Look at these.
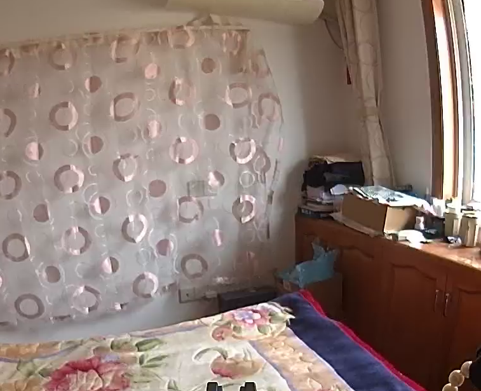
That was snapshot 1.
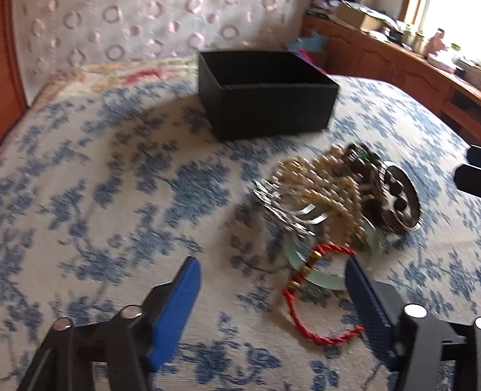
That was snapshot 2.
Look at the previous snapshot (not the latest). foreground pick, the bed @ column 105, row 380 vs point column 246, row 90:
The bed @ column 105, row 380
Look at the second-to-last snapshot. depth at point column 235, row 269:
2.22 meters
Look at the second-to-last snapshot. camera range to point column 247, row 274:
2.24 meters
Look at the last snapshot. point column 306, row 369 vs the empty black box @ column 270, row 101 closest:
Point column 306, row 369
